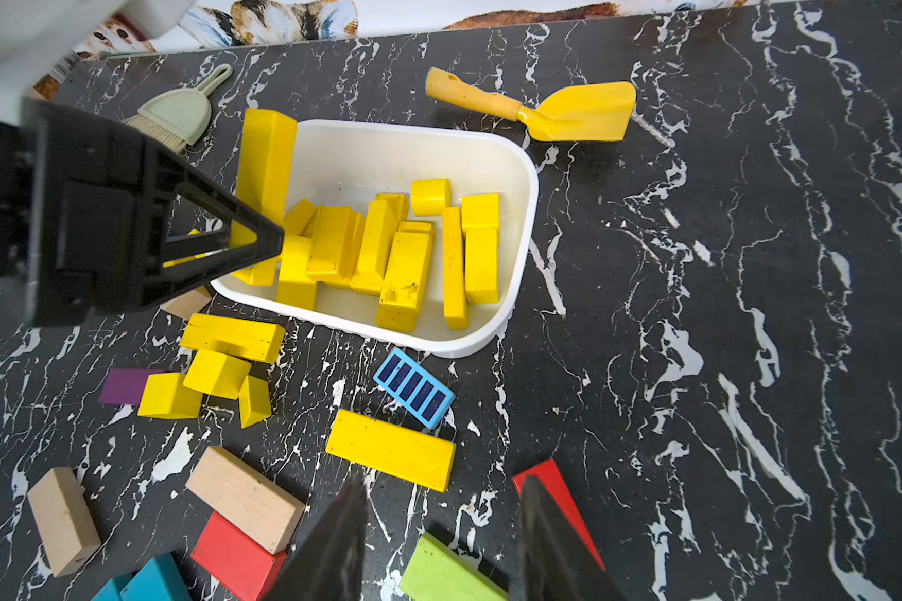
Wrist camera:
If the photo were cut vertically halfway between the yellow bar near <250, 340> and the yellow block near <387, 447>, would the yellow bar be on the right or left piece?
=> left
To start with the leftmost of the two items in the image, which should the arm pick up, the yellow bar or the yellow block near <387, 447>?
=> the yellow bar
